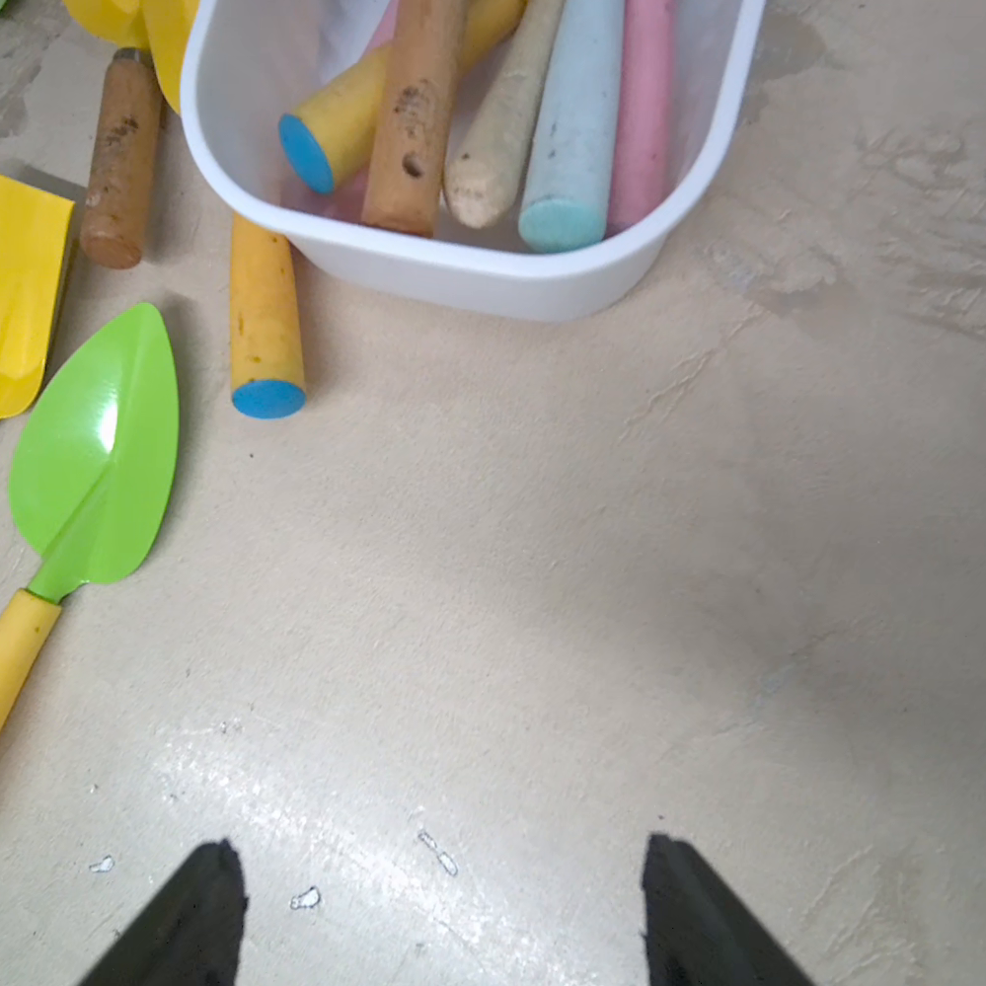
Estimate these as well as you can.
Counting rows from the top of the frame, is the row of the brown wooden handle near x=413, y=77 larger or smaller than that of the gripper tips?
smaller
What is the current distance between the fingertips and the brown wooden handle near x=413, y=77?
roughly 21.8cm
